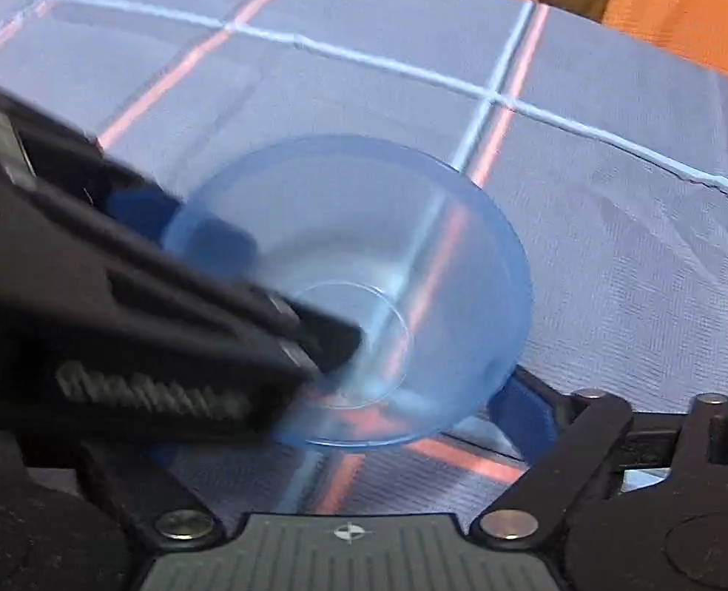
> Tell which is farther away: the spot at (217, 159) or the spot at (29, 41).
the spot at (29, 41)
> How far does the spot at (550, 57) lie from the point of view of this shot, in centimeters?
27.6cm
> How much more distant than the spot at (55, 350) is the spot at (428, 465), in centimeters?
9.9cm
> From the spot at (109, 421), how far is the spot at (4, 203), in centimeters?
3.6cm
